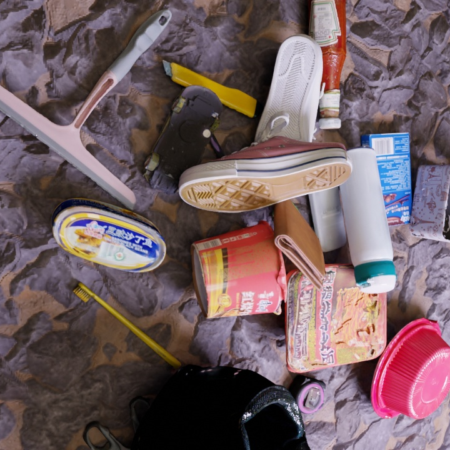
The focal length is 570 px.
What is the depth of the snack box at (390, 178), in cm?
97.6
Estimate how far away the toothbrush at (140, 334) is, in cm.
80.2
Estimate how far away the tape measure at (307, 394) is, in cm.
93.3
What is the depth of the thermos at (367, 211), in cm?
89.1
